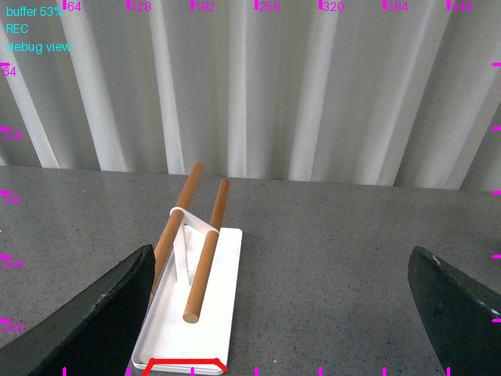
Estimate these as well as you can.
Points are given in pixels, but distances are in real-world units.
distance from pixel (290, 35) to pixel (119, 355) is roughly 60 centimetres
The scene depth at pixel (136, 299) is 9 centimetres.
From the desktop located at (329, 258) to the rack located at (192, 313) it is 29 centimetres.
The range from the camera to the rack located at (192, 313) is 28 centimetres.
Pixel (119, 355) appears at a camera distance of 8 centimetres.
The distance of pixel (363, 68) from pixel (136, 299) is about 63 centimetres.
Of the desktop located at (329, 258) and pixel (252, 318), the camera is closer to pixel (252, 318).
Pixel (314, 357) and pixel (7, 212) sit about 59 centimetres from each other.
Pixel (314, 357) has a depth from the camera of 36 centimetres.
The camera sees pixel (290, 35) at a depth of 57 centimetres.
